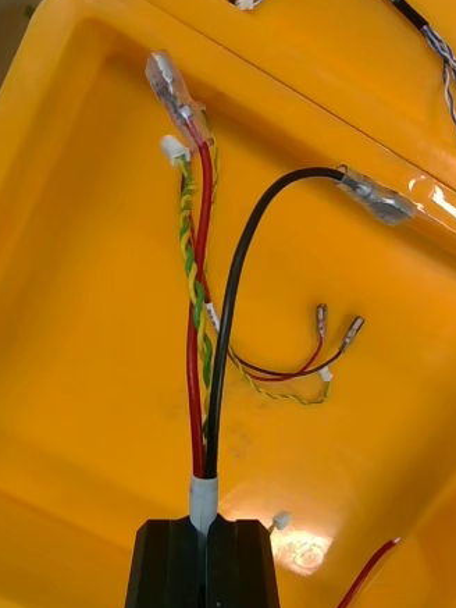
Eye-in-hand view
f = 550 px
**Question:** I'd like to know the distance between the spot at <269, 240> and the yellow bin at <22, 312>.
**Answer:** roughly 0.144 m

**Question:** What distance separates the yellow bin at <22, 312> from the camera?
**Answer:** roughly 0.307 m

**Question:** Work out how far the spot at <22, 231> is from the camera's viewpoint.
**Answer:** roughly 0.291 m

**Question:** For this image, determine the depth of the spot at <269, 240>.
**Answer:** roughly 0.300 m

**Question:** Tell me the distance from the viewpoint to the spot at <100, 167>.
**Answer:** roughly 0.284 m

